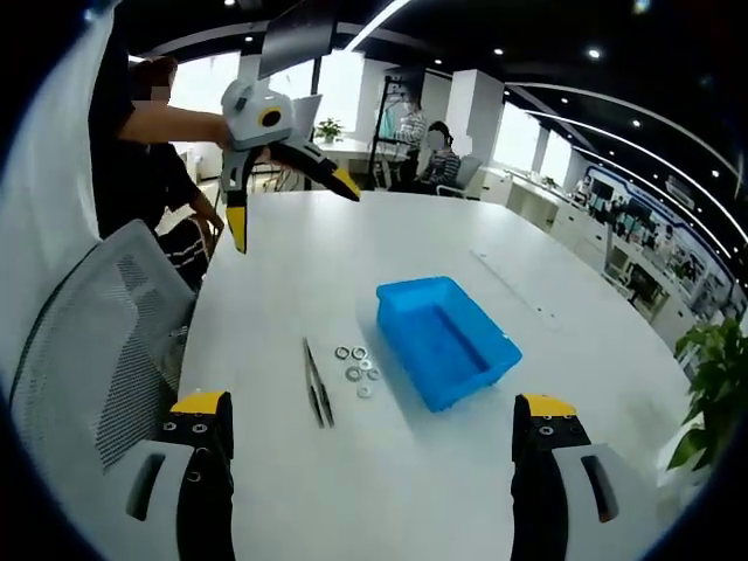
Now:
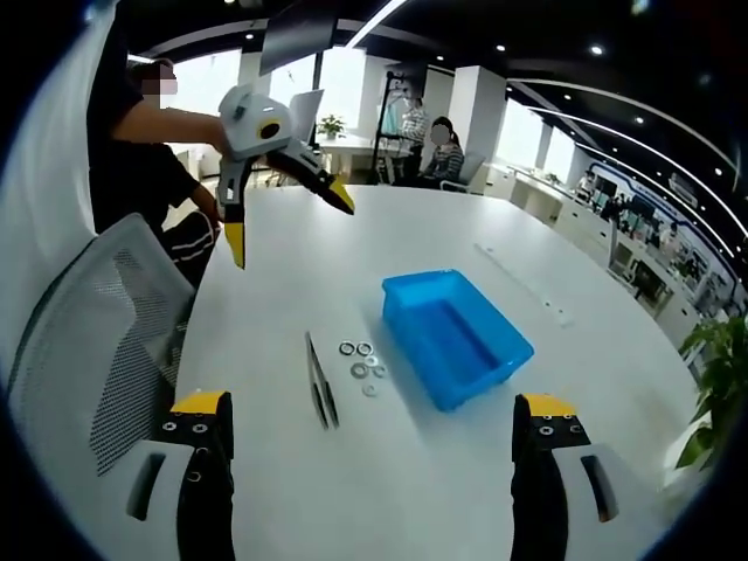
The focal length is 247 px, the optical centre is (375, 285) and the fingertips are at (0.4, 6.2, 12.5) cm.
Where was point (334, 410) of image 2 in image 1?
[330, 412]
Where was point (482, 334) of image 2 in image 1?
[472, 339]
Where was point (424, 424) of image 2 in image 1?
[416, 426]
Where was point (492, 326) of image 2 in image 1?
[482, 331]
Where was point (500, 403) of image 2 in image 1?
[489, 406]
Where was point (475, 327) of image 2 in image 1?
[465, 332]
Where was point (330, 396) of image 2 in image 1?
[326, 398]
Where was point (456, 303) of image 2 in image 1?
[448, 308]
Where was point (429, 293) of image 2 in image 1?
[422, 299]
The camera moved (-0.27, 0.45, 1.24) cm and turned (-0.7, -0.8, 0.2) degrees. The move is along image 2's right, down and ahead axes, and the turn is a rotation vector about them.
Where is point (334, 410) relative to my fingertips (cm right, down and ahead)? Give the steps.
In image 1: (330, 412)
Lens distortion: too large to triangulate
Depth ≈ 20.9 cm
Right of the camera ≈ -3.8 cm
Down from the camera ≈ 11.8 cm
Offset = (right, down, depth) - fingertips = (-3.8, 11.8, 20.9) - (0.4, 6.2, 12.5) = (-4.2, 5.6, 8.4) cm
Between the fingers? no
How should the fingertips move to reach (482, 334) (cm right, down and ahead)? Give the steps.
In image 1: (472, 339)
Lens distortion: small
With the camera's turn undone = (472, 339) rotated by (0.7, 0.8, -0.2) degrees = (476, 336)
Disparity in x = 476 - 482 = -6 px, too small to triangulate
Depth ≈ 30.1 cm
Right of the camera ≈ 14.1 cm
Down from the camera ≈ 6.5 cm
Offset = (right, down, depth) - fingertips = (14.1, 6.5, 30.1) - (0.4, 6.2, 12.5) = (13.7, 0.3, 17.6) cm
Between the fingers? no
